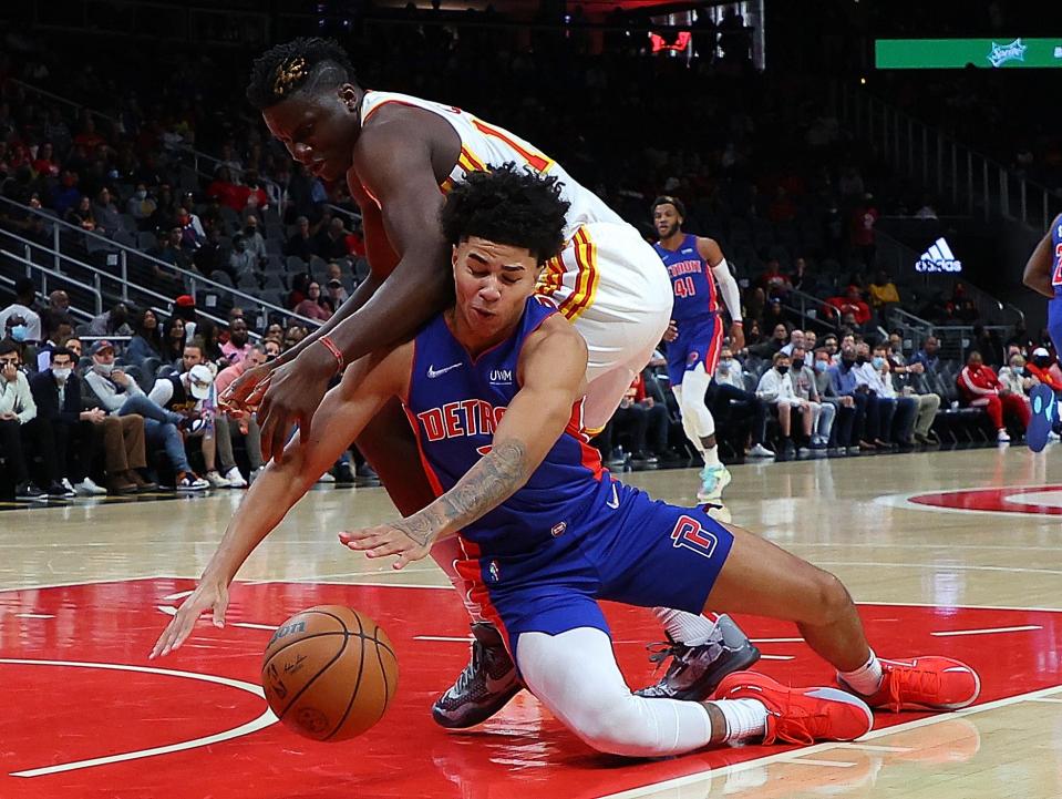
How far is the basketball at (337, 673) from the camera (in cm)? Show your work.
Edges: (261, 673), (398, 673)
Actual span ≈ 28.6 cm
Apparent span = 398 - 261 = 137 px
Focal length ≈ 1630 px
Distance from the camera = focal length * actual span / apparent span = 1630 * 28.6 / 137 = 340.3 cm
